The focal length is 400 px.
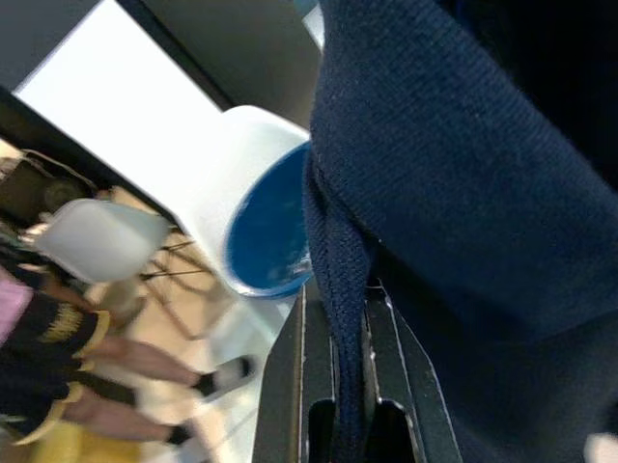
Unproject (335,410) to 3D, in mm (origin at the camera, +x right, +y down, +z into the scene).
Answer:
(4, 29, 63)

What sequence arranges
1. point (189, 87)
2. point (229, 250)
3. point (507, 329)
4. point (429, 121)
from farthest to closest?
point (189, 87)
point (229, 250)
point (507, 329)
point (429, 121)

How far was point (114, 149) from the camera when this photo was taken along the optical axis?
95.7 centimetres

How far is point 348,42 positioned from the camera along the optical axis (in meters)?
0.065

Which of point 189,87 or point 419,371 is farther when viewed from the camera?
point 189,87

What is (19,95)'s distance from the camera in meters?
0.875

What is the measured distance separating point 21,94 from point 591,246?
1.109m

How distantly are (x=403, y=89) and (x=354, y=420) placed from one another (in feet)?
0.184

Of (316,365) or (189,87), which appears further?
(189,87)

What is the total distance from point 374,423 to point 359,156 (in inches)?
1.80

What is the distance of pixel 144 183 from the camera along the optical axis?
3.285 ft

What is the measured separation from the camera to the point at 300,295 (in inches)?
3.13

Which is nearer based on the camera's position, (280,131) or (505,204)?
(505,204)

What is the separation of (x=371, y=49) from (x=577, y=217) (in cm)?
4.5

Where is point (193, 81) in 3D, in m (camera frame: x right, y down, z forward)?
(-0.289, -0.369, 0.965)

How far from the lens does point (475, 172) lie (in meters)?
0.064

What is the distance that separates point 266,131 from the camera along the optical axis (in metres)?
0.778

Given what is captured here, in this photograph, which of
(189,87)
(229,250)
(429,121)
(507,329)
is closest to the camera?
(429,121)

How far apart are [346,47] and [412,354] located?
5.5cm

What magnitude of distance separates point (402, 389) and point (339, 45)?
5.9 centimetres

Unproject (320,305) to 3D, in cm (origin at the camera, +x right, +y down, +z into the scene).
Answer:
(0.2, 1.5, 7.7)

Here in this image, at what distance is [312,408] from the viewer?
0.061 meters

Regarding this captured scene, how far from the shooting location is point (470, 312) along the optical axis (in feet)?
0.292
